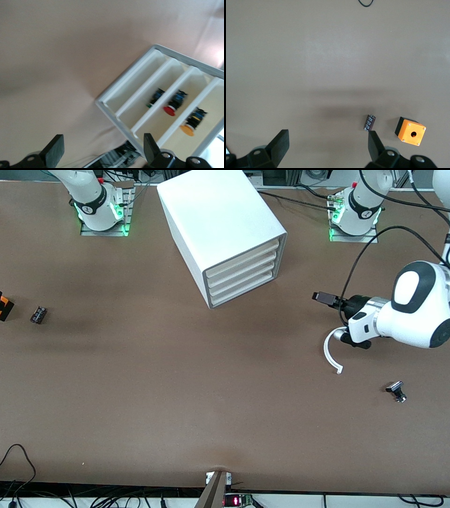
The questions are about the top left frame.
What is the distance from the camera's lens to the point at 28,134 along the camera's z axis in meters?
0.353

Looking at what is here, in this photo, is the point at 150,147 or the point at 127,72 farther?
the point at 127,72

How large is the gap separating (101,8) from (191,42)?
20.76 inches

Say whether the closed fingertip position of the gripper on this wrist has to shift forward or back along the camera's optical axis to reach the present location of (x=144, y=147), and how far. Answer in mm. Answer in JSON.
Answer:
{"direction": "back", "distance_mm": 18}

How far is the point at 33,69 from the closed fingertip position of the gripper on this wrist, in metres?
0.205

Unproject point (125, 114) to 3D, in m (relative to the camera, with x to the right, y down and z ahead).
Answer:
(0.037, 0.088, 0.411)

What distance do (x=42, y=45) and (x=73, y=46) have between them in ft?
0.200

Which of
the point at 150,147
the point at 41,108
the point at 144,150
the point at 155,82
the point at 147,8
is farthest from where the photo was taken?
the point at 155,82

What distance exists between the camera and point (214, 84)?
325 millimetres

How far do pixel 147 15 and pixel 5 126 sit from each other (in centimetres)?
44.7

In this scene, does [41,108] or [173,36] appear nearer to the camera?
[41,108]

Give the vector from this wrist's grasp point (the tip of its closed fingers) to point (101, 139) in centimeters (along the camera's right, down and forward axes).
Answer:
(-4.5, 19.1, 46.7)

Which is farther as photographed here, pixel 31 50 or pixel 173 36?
pixel 173 36

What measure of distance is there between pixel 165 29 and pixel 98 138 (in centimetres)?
51.5

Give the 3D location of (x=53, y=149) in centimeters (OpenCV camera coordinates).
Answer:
(-5.5, 5.9, 12.4)

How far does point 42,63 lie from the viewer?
274 mm

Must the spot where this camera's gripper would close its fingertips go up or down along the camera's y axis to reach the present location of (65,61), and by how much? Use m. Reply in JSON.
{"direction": "up", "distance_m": 0.116}

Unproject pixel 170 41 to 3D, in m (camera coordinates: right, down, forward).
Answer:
(0.220, -0.171, 0.519)

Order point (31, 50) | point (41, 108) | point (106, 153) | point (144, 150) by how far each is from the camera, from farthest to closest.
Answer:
1. point (106, 153)
2. point (41, 108)
3. point (31, 50)
4. point (144, 150)

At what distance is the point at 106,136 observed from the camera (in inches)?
25.43

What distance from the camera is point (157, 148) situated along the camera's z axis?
117 mm

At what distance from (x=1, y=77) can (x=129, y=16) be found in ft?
1.003

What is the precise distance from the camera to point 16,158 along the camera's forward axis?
0.371 m

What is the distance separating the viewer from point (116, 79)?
0.442m

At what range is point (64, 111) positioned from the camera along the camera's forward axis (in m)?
0.386

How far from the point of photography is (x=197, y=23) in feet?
1.874

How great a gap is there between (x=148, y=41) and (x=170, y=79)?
154 millimetres
